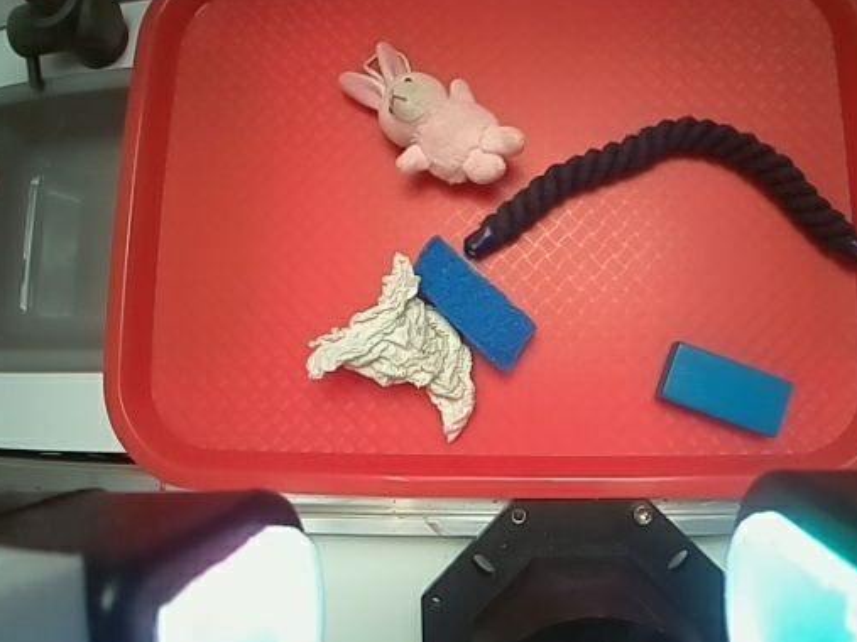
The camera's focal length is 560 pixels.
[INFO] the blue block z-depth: 278 millimeters
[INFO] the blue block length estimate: 67 millimeters
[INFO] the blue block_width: 31 millimeters
